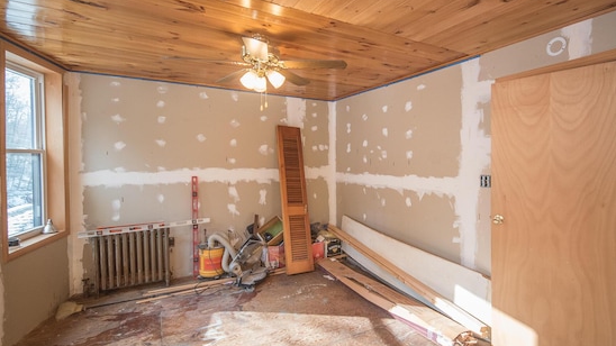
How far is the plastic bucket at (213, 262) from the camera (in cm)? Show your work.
Edges: (213, 247), (213, 278)
True size ≈ 37.4 cm
Apparent size = 278 − 247 = 31 px
Focal length ≈ 320 px
Distance from the camera = focal length × true size ÷ apparent size = 320 × 37.4 ÷ 31 = 386.1 cm
